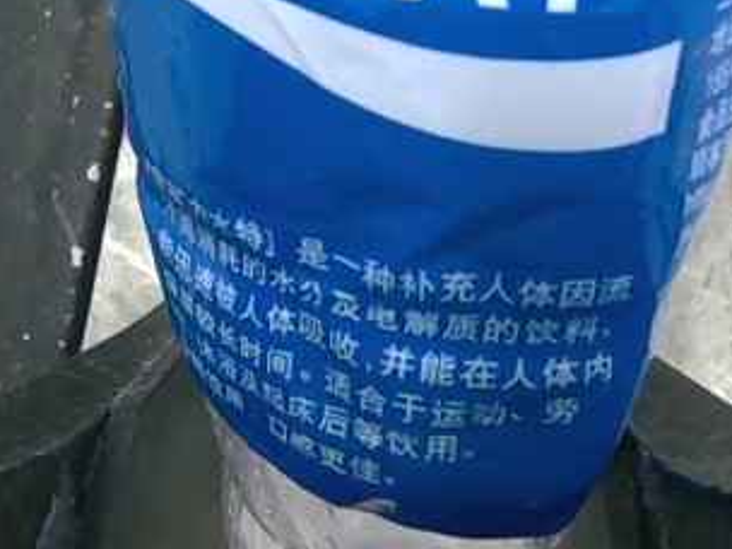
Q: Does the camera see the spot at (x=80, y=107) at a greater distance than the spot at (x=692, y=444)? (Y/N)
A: Y
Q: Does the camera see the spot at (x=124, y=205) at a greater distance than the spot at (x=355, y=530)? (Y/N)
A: Y
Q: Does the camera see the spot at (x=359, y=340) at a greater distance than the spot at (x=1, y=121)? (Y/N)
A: N
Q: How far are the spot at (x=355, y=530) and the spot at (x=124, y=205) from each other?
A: About 0.164 m
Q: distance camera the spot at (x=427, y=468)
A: About 0.073 m
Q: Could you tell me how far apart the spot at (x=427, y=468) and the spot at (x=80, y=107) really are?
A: About 0.180 m
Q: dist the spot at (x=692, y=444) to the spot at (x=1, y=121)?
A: About 0.198 m
